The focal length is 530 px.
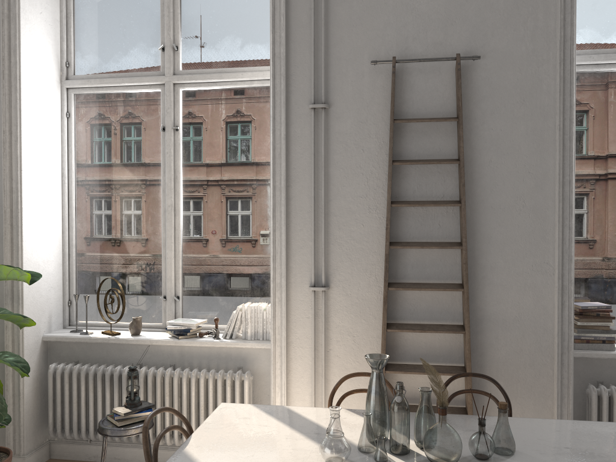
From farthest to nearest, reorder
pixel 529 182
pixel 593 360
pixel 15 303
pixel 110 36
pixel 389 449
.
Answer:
pixel 110 36, pixel 15 303, pixel 593 360, pixel 529 182, pixel 389 449

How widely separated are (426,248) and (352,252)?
47 centimetres

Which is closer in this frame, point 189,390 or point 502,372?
point 502,372

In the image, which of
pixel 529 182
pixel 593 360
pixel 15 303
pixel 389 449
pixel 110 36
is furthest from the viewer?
pixel 110 36

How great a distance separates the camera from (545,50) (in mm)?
3211

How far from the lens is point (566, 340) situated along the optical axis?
10.6ft

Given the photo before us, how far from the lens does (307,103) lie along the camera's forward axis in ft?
11.3

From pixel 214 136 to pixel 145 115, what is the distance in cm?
58

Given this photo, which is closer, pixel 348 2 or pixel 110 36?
pixel 348 2

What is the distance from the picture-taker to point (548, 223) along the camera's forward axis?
10.6 ft

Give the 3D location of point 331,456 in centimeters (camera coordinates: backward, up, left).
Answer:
(-215, -89, -9)

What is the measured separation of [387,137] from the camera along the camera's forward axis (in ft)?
11.0

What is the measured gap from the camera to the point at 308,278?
3.45 meters

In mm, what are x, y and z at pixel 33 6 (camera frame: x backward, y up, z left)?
(-3865, 1661, 1985)

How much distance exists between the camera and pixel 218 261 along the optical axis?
4071 mm

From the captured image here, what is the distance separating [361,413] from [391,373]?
0.56m

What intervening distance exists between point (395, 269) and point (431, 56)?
1.34 metres

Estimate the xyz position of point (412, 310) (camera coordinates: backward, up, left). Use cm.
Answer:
(-336, -47, -66)

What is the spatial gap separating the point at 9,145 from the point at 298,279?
2238 mm

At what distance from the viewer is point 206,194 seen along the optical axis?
4.07m

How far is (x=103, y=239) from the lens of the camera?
421 cm

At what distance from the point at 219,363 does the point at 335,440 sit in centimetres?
182

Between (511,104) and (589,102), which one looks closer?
(511,104)
